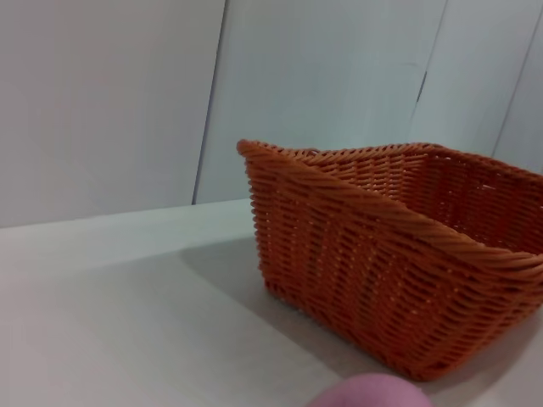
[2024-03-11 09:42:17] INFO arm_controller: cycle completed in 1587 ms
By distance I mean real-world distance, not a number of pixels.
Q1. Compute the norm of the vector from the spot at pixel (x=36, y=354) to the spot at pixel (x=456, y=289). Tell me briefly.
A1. I get 258 millimeters.

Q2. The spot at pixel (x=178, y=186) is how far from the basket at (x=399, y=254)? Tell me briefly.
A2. Straight line: 320 millimeters.

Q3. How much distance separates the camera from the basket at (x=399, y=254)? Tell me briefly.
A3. That's 326 millimeters.

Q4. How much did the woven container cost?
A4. I can't tell its price from the photo.

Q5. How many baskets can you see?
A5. Just one basket.

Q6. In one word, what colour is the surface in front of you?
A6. White

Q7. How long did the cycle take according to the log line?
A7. The log line says the cycle took 1587 ms.

